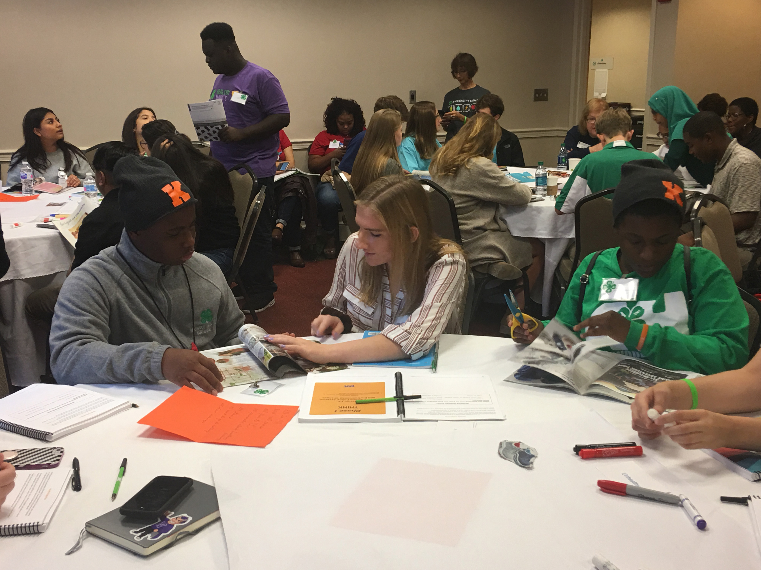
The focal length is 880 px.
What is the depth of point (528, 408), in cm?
170.6
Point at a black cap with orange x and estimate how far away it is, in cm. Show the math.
Position in the image: (148, 191)
Endpoints: (113, 167), (176, 209)
Apparent size = √((176 - 113)² + (209 - 167)²) = 76 px
Real size ≈ 17.2 cm
Distance from the camera = focal length · real size / apparent size = 880 · 17.2 / 76 = 199.2 cm
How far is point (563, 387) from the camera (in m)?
1.777
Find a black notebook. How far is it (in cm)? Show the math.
Position in the image: (162, 526)
Endpoints: (90, 533), (218, 506)
Apparent size = √((218 - 90)² + (533 - 506)²) = 131 px
Real size ≈ 20.4 cm
Distance from the camera = focal length · real size / apparent size = 880 · 20.4 / 131 = 137.0 cm
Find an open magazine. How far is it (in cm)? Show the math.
Position in the image: (587, 366)
Endpoints: (517, 355), (698, 375)
Apparent size = √((698 - 517)² + (375 - 355)²) = 182 px
Real size ≈ 37.0 cm
Distance from the camera = focal length · real size / apparent size = 880 · 37.0 / 182 = 178.9 cm
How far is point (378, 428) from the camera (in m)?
1.644
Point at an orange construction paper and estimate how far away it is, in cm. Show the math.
Position in the image: (218, 419)
Endpoints: (138, 421), (287, 422)
Apparent size = √((287 - 138)² + (422 - 421)²) = 149 px
Real size ≈ 28.4 cm
Distance from the camera = focal length · real size / apparent size = 880 · 28.4 / 149 = 167.7 cm
